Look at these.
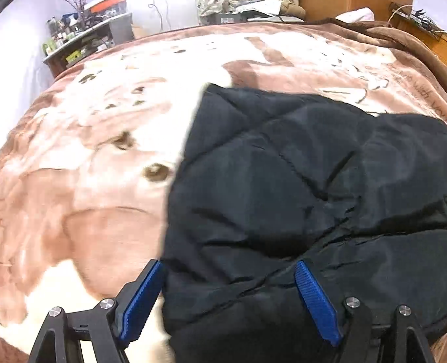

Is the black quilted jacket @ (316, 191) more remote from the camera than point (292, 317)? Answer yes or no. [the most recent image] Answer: yes
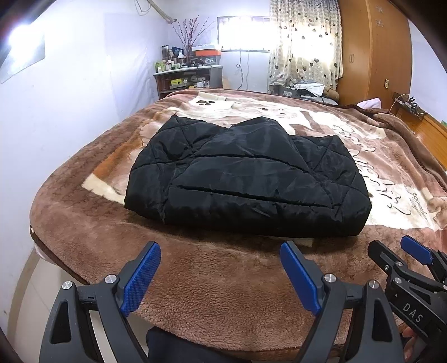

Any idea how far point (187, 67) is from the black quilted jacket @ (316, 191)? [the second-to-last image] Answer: The distance separating point (187, 67) and the black quilted jacket @ (316, 191) is roughly 444 millimeters.
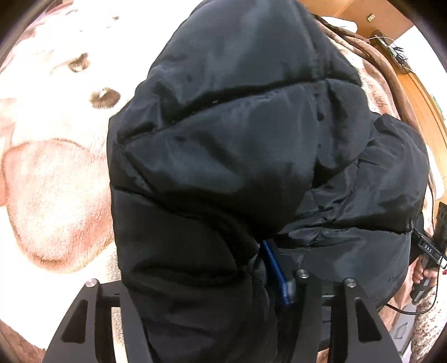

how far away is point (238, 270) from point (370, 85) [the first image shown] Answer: The actual distance between point (370, 85) and point (238, 270) is close to 524 millimeters.
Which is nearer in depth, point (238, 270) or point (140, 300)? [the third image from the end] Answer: Of point (238, 270) and point (140, 300), the shallower in depth is point (140, 300).
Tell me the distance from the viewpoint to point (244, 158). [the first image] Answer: From where the picture was taken, point (244, 158) is about 148 millimeters away.
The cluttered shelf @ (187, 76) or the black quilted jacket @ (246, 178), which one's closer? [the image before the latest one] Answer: Looking at the black quilted jacket @ (246, 178) and the cluttered shelf @ (187, 76), what sits nearer the lens is the black quilted jacket.
